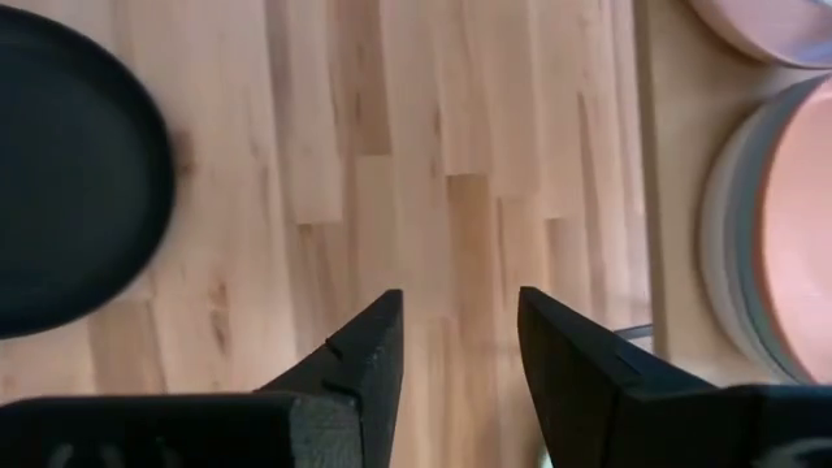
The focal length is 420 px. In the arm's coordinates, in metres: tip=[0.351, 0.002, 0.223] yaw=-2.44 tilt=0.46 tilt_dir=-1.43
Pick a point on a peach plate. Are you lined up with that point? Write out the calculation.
Peach plate: at (778, 30)
Going straight down, the gripper lands at: (363, 265)
Offset right in the picture ≈ 0.233 m
Offset up in the picture ≈ 0.146 m
Picture right, in the arm's axes = (cos(yaw), sin(yaw)) = (cos(-2.44), sin(-2.44)) = (-0.764, -0.645)
Picture up, in the arm's axes = (-sin(yaw), cos(yaw)) = (0.645, -0.764)
Move = offset right × picture right + offset up × picture up = 0.233 × (-0.764, -0.645) + 0.146 × (0.645, -0.764) = (-0.084, -0.262) m
Goal = tip + move = (0.351, 0.002) + (-0.084, -0.262) = (0.267, -0.260) m
Distance to move = √((-0.084)² + (-0.262)²) = 0.275 m
Lined up (within 0.02 m)? 0.275 ≥ 0.02, so no
